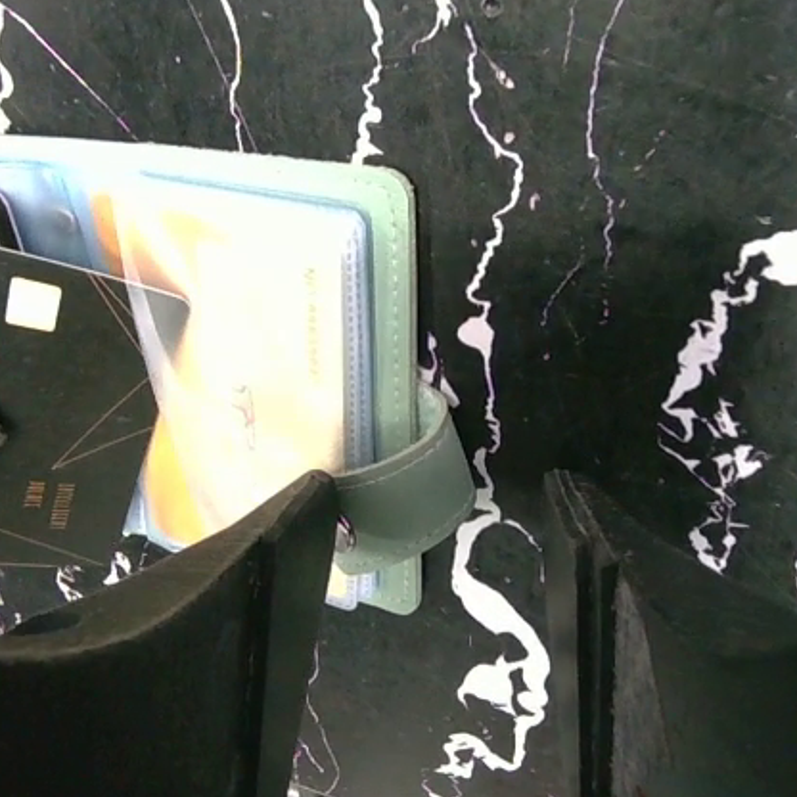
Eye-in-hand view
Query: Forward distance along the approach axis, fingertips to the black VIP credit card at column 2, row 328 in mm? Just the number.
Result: 22
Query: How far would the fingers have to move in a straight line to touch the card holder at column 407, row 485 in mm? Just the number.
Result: 7
